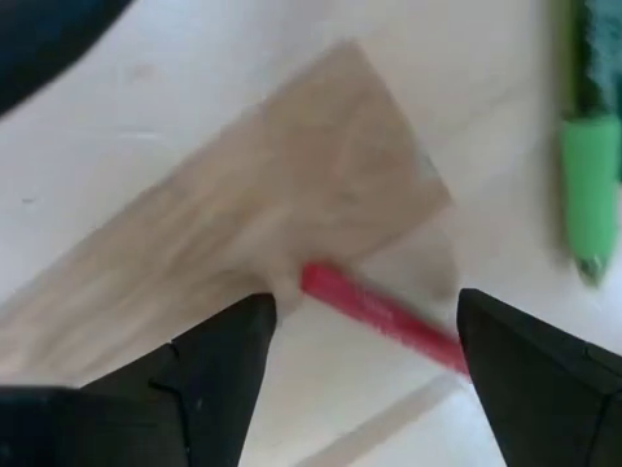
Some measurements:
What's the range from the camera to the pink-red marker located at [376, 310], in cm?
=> Depth: 10.3 cm.
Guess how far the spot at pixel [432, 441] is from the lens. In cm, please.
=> Close to 11.9 cm.
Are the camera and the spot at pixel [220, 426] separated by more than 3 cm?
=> yes
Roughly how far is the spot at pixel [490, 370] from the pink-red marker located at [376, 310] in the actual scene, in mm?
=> Estimated: 29 mm.
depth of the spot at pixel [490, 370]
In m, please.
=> 0.087 m, roughly.
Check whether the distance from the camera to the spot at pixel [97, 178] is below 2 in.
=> no
